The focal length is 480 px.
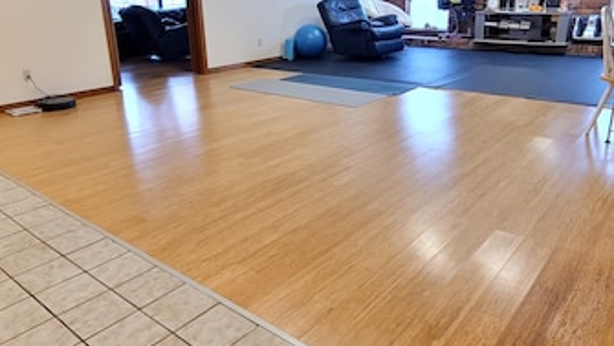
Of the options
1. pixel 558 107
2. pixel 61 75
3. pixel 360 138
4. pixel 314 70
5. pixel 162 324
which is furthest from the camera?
pixel 314 70

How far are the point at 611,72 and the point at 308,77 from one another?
11.3 ft

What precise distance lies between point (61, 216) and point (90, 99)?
2996 mm

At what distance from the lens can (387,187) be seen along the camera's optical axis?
2743 millimetres

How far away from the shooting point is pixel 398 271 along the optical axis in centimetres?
198

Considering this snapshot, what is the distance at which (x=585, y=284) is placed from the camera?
185 cm

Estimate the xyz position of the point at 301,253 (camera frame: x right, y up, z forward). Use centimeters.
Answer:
(-2, -34, 214)

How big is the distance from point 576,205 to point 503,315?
3.47 ft

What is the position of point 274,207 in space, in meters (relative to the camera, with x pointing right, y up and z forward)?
(-0.17, -0.17, 2.56)

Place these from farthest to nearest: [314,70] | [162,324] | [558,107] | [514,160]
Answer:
[314,70], [558,107], [514,160], [162,324]

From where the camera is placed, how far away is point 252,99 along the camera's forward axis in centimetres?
493

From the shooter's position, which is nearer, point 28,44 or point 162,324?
point 162,324

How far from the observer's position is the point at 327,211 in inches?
98.4

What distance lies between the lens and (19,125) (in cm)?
427

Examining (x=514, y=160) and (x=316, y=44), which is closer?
(x=514, y=160)

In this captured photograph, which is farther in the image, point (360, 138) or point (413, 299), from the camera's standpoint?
point (360, 138)

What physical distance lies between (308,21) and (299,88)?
110 inches

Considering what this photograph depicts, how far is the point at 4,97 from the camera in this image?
4703mm

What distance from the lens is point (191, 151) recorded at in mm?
3468

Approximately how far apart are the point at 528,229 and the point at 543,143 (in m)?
1.34

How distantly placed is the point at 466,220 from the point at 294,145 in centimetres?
150

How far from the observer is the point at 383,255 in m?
2.10

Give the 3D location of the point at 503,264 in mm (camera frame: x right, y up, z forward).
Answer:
(806, -366, 1991)
